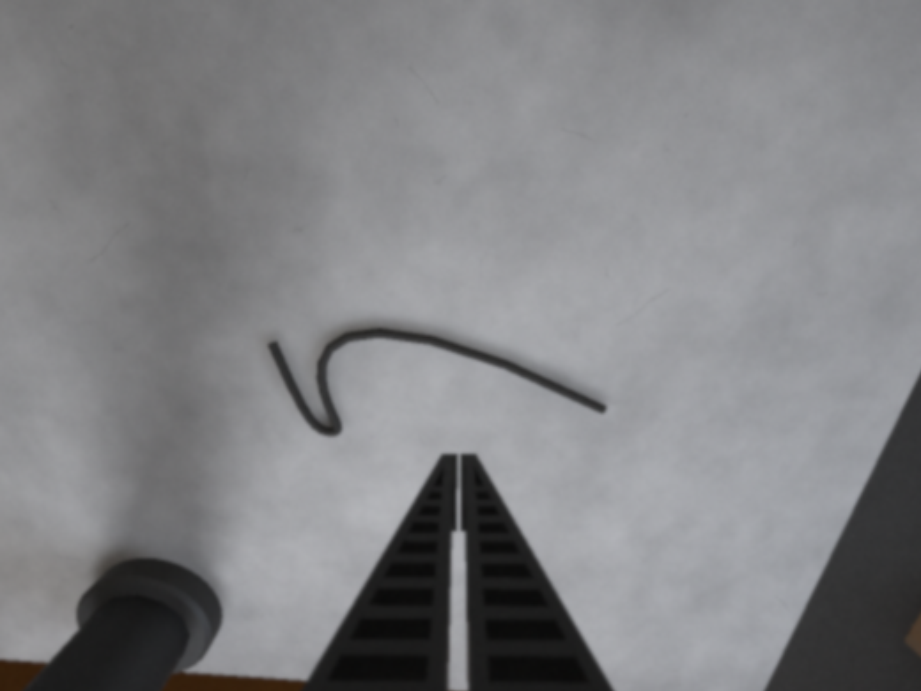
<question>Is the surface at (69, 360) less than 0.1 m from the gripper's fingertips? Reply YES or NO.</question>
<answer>NO.</answer>
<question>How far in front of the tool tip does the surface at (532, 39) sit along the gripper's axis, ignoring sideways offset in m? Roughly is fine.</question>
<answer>I'd say 0.11 m.</answer>
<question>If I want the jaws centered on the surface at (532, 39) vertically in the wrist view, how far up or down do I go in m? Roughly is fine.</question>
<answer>0.16 m up in the tool frame.</answer>
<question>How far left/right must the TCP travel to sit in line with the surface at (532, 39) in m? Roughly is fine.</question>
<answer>Probably 0.03 m to the right.</answer>
